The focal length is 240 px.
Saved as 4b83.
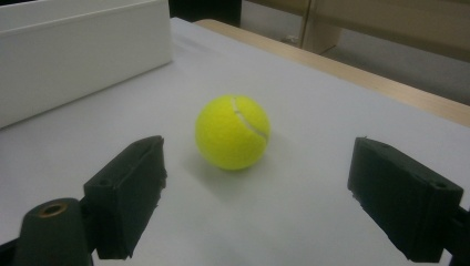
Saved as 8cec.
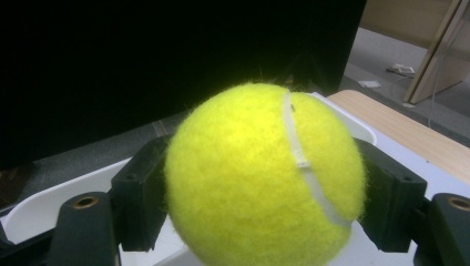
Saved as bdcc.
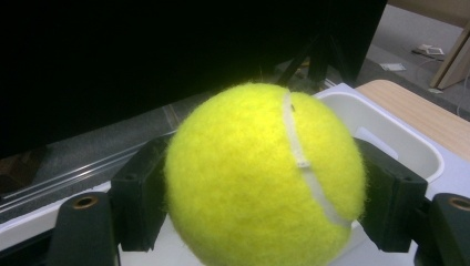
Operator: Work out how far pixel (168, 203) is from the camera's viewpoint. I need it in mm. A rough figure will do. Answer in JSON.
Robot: {"result_mm": 76}
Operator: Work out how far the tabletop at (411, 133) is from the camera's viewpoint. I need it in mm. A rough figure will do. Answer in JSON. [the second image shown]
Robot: {"result_mm": 374}
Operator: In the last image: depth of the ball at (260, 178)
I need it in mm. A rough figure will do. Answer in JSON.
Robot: {"result_mm": 60}
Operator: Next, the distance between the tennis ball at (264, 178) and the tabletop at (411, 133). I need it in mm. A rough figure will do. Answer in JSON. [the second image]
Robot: {"result_mm": 415}
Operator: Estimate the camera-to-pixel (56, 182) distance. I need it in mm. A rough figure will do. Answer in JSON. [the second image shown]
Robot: {"result_mm": 1103}
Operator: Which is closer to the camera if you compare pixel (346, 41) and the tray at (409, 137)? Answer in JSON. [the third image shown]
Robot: {"result": "tray at (409, 137)"}
